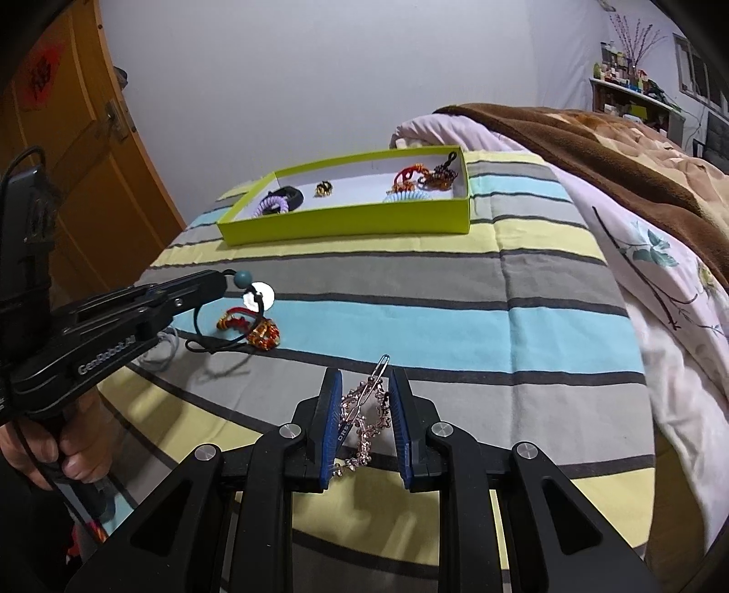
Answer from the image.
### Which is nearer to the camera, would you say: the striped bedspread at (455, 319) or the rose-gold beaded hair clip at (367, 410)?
The nearer to the camera, of the striped bedspread at (455, 319) and the rose-gold beaded hair clip at (367, 410), is the rose-gold beaded hair clip.

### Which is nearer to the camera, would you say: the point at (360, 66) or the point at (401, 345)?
The nearer to the camera, of the point at (360, 66) and the point at (401, 345), is the point at (401, 345).

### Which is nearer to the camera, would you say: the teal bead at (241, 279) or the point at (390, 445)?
The nearer to the camera, of the teal bead at (241, 279) and the point at (390, 445), is the point at (390, 445).

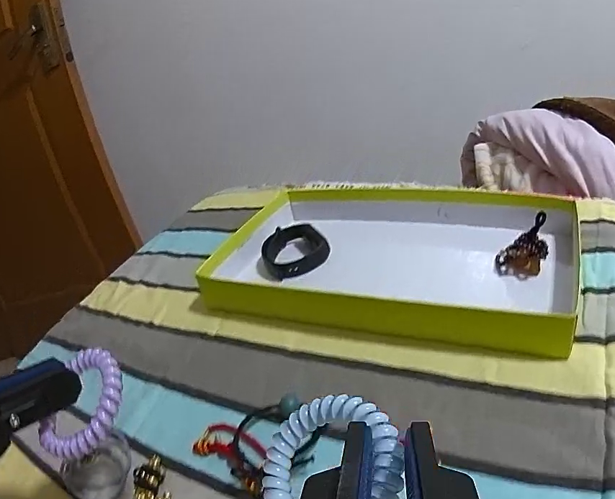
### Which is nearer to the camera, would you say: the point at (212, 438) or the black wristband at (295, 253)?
The nearer to the camera, of the point at (212, 438) and the black wristband at (295, 253), is the point at (212, 438).

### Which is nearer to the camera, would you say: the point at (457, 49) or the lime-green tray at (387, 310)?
The nearer to the camera, of the point at (457, 49) and the lime-green tray at (387, 310), is the lime-green tray at (387, 310).

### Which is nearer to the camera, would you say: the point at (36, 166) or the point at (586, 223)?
The nearer to the camera, of the point at (36, 166) and the point at (586, 223), is the point at (586, 223).

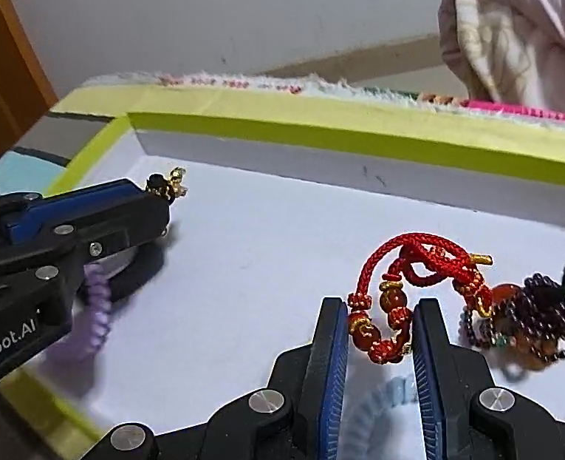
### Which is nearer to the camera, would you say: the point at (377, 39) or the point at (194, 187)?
The nearer to the camera, of the point at (377, 39) and the point at (194, 187), is the point at (194, 187).

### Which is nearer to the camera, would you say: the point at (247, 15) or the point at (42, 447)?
The nearer to the camera, of the point at (247, 15) and the point at (42, 447), is the point at (42, 447).

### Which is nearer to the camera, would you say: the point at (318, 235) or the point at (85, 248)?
The nearer to the camera, of the point at (318, 235) and the point at (85, 248), is the point at (85, 248).

